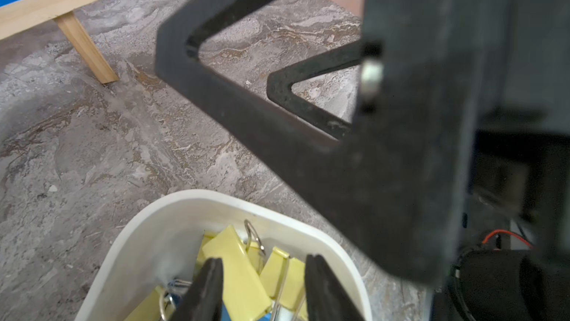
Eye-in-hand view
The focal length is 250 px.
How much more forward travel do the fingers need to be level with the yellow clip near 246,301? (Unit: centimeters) 2.9 cm
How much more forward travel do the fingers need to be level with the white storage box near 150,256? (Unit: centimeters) 5.5 cm
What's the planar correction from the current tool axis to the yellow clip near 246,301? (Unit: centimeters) left by 1.1 cm, down by 7.4 cm
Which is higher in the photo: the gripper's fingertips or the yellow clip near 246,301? the gripper's fingertips
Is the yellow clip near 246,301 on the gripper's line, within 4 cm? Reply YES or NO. NO
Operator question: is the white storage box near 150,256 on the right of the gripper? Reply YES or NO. NO
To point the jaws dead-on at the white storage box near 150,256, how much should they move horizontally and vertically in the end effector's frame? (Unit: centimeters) left by 8.0 cm, down by 7.0 cm
